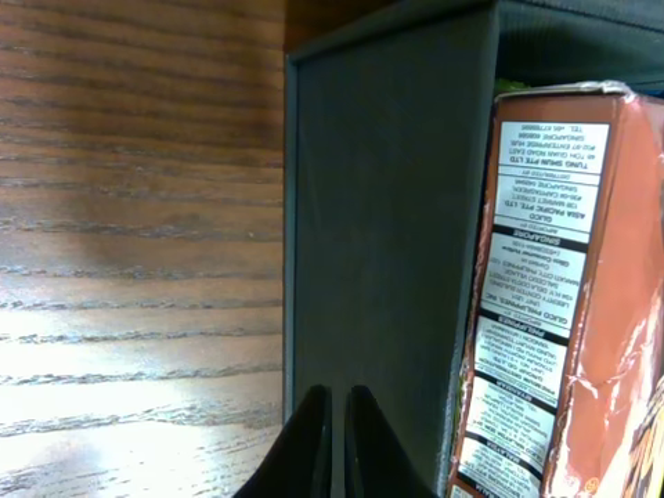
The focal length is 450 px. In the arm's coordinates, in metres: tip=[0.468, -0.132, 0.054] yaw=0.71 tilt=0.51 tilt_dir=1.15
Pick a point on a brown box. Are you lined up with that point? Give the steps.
Brown box: at (581, 277)
Spot straight below the gripper: (245, 308)
Error right in the image ≈ 0.032 m
Error up in the image ≈ 0.034 m
Image right, in the arm's axes = (cos(yaw), sin(yaw)) = (cos(0.71), sin(0.71)) = (0.758, 0.652)
Image up, in the arm's axes = (-sin(yaw), cos(yaw)) = (-0.652, 0.758)
Move = error right × image right + error up × image up = 0.032 × (0.758, 0.652) + 0.034 × (-0.652, 0.758) = (0.002, 0.047) m
New position = tip + move = (0.468, -0.132) + (0.002, 0.047) = (0.470, -0.085) m
Distance to move = √(0.002² + 0.047²) = 0.047 m
Lined up (within 0.02 m)? 0.047 ≥ 0.02, so no
